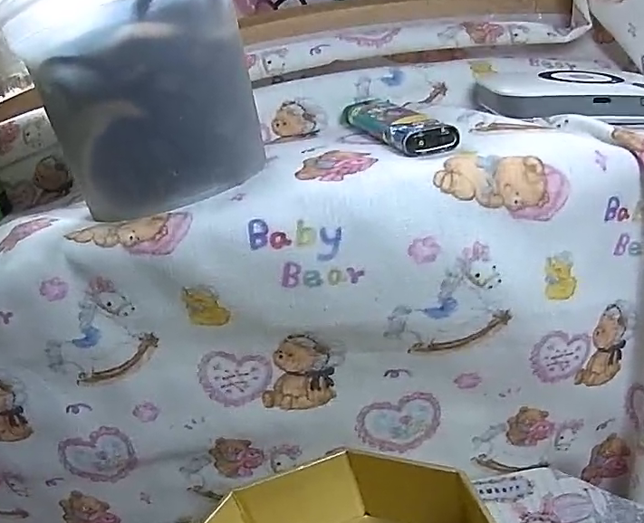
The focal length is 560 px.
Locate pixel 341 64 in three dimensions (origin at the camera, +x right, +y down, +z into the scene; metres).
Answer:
(0.012, -0.101, 0.273)

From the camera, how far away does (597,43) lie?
283 mm

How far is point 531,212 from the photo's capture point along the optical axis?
0.185 meters

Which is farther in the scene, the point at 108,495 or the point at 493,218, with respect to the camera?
the point at 108,495

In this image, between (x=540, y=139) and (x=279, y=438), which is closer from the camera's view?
(x=540, y=139)

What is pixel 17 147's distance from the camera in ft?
0.882

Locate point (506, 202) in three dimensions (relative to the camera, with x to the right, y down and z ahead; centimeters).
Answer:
(6.3, -2.3, 18.4)

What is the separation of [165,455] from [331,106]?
183 mm

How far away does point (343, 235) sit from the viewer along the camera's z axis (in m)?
0.183

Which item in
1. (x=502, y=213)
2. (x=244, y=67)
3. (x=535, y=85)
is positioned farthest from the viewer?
(x=535, y=85)

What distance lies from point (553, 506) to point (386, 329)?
11.5 centimetres

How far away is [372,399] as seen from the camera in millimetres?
219

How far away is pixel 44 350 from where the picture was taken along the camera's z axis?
195mm

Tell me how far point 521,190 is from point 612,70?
14.7 centimetres

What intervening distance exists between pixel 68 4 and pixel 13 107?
0.151 m

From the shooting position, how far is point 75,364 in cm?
20.0

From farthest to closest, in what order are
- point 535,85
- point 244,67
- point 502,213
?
point 535,85, point 244,67, point 502,213

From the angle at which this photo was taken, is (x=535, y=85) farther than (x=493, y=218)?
Yes

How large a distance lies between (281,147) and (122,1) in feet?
0.331

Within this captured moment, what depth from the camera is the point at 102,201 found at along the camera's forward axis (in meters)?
0.200

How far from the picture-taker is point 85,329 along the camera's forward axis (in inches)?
7.65

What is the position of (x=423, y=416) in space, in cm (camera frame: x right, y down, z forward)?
(4.3, 6.3, 22.4)

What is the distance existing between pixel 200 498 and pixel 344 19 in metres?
0.265
